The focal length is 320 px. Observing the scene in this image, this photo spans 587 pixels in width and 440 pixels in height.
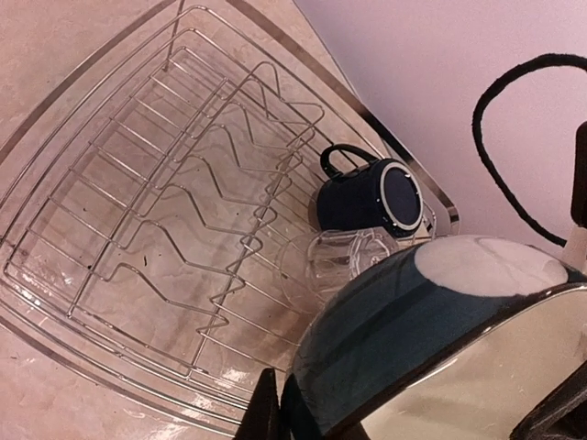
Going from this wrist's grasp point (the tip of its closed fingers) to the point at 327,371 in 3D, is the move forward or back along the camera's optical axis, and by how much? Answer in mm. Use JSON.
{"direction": "back", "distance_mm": 24}

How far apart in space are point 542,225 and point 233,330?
0.508 m

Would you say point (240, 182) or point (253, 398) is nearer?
point (253, 398)

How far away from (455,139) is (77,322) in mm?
563

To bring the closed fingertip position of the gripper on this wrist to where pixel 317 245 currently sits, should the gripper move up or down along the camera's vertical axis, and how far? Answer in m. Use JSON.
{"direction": "up", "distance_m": 0.029}

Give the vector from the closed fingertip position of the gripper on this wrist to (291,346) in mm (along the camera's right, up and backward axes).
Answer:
(-5, -83, -233)

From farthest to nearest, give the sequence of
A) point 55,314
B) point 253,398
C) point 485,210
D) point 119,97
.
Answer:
point 485,210, point 119,97, point 55,314, point 253,398

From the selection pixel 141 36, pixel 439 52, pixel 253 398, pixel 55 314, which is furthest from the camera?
pixel 439 52

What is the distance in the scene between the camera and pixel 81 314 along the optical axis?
21.9 centimetres

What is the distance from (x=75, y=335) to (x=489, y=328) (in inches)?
10.98

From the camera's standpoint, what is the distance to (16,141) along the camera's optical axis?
0.207 meters

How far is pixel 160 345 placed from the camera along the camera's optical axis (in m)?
0.252

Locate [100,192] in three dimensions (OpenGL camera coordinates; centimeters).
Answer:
(-17.1, 2.4, -25.0)

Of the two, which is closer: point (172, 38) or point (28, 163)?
point (28, 163)

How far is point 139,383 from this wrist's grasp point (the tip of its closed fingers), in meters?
0.212

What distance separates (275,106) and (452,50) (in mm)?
297

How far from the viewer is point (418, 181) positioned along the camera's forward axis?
0.373 m

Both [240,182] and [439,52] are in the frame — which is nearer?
[240,182]

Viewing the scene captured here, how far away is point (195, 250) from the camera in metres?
0.293

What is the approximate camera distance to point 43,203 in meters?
0.217

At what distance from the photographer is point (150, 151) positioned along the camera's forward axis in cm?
28.5

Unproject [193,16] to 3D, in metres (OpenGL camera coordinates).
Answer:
(-0.129, 0.260, -0.343)

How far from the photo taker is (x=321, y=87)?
44.2cm

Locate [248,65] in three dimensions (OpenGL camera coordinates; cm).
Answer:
(-5.9, 19.7, -37.6)

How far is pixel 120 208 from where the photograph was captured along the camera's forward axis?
0.258 m

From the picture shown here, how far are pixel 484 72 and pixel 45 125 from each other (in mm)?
562

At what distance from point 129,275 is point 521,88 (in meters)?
0.549
